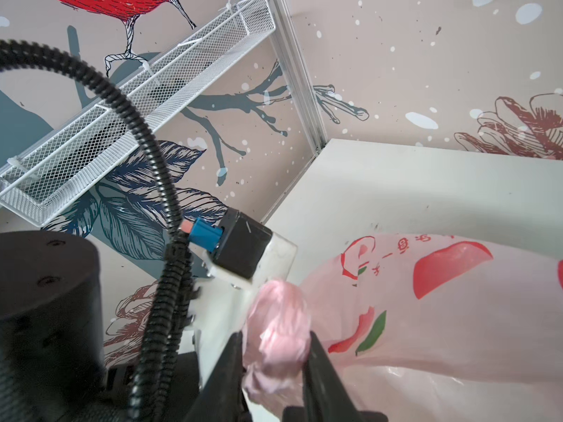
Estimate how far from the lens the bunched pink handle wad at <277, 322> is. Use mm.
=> Somewhere near 86 mm.
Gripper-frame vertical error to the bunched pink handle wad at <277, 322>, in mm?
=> It's 14 mm up.
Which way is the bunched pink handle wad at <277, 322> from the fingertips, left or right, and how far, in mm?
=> Maybe 3 mm to the right.
